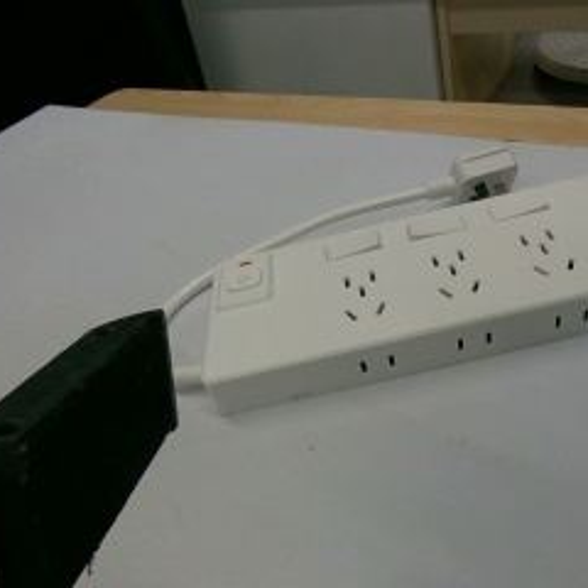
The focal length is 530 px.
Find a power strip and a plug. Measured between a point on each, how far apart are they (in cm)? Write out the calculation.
Power strip: at (491, 275), depth ≈ 24.4 cm
Plug: at (483, 170), depth ≈ 29.8 cm
Gap in the image plane ≈ 6.1 cm
Depth gap = 29.8 − 24.4 = 5.4 cm
Straight-line distance = √(gap in the image plane² + depth gap²) = √(6.1² + 5.4²) = 8.1 cm
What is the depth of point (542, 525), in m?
0.185
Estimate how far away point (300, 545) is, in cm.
19.6
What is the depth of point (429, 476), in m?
0.206
